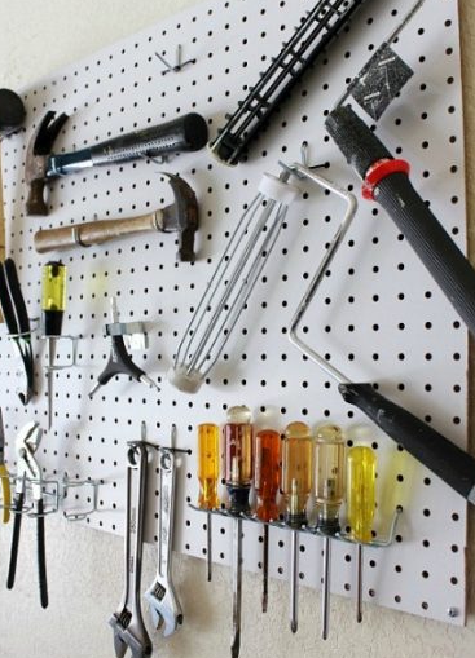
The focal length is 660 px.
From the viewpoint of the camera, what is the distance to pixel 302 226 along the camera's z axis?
2.63 feet

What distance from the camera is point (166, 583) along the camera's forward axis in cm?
92

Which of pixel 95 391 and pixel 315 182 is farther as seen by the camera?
pixel 95 391

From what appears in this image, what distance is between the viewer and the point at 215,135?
898mm

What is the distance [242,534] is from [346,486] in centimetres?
17

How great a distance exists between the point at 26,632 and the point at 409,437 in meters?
0.89

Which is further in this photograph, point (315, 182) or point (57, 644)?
point (57, 644)

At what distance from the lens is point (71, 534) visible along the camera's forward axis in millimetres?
1129

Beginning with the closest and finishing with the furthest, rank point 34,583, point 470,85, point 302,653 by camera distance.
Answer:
point 470,85 → point 302,653 → point 34,583

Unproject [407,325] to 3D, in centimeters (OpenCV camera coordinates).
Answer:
(18, 0, 71)

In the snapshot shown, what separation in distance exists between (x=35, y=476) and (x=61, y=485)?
6 centimetres

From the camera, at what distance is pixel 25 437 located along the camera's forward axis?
3.65 ft

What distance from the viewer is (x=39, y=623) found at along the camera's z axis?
1.18m

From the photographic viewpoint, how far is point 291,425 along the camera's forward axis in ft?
2.51

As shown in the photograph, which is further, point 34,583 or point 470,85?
point 34,583

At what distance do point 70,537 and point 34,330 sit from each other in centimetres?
36

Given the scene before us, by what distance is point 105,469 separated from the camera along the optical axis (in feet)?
3.35

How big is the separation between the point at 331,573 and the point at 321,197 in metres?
0.43

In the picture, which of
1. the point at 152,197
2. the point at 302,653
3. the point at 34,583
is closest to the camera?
the point at 302,653

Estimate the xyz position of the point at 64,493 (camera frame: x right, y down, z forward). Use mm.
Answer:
(-279, 264, 1078)

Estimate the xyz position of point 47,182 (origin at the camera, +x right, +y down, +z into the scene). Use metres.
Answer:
(-0.33, -0.25, 1.16)

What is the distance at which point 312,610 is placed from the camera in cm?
80

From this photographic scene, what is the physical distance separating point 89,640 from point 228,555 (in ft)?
1.29
